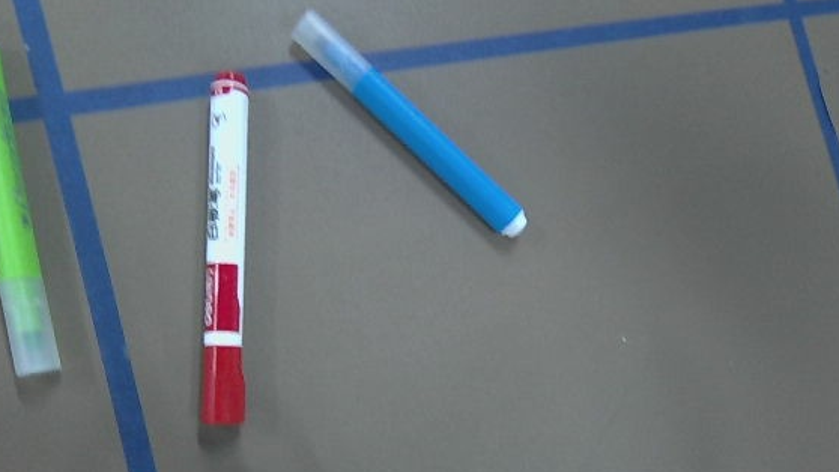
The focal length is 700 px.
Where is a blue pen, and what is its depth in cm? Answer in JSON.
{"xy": [316, 38], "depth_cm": 30.6}
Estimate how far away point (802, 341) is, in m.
0.376
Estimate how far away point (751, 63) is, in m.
0.388
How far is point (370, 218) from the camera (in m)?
0.315
